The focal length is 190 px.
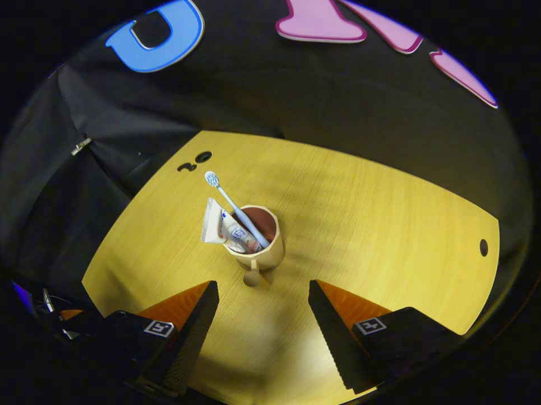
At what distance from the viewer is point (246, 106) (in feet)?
1.243

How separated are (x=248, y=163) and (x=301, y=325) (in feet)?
1.394

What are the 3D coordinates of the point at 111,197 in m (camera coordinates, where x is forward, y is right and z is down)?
(0.632, -0.772, -0.038)

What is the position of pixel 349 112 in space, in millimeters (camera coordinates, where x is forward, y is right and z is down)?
(283, 152, -194)

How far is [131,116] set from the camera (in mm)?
457

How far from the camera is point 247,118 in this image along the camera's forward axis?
1.446ft

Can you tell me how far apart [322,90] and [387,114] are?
0.418ft

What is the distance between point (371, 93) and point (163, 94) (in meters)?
0.529

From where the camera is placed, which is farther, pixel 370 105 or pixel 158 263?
pixel 158 263

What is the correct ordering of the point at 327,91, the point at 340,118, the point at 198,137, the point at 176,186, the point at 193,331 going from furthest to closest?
the point at 198,137
the point at 176,186
the point at 340,118
the point at 327,91
the point at 193,331

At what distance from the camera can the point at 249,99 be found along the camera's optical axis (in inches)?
13.69

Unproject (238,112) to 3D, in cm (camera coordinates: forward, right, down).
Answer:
(41.9, -8.0, -27.2)

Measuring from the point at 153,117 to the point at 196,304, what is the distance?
0.718 metres

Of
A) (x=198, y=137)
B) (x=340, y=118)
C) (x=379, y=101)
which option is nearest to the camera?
(x=379, y=101)

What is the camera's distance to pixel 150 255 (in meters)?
0.336

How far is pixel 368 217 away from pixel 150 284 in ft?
1.578

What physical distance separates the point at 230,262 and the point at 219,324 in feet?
0.449

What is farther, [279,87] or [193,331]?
[279,87]

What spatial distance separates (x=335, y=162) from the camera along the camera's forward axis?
41.4 centimetres

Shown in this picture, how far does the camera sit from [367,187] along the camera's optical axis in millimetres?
356

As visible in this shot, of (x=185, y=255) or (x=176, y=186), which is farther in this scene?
(x=176, y=186)

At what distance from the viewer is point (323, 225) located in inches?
12.76

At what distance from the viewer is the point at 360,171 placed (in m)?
0.383
